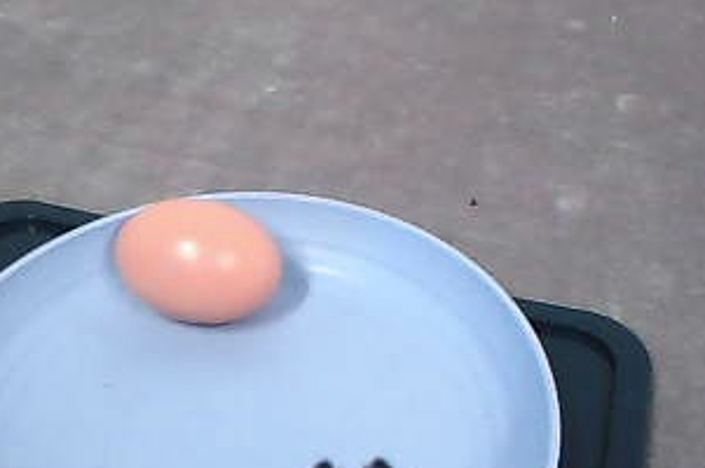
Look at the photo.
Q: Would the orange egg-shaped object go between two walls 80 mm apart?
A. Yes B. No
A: A
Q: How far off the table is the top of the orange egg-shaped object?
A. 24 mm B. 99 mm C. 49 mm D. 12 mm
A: C
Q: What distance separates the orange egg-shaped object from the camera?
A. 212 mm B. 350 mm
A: B
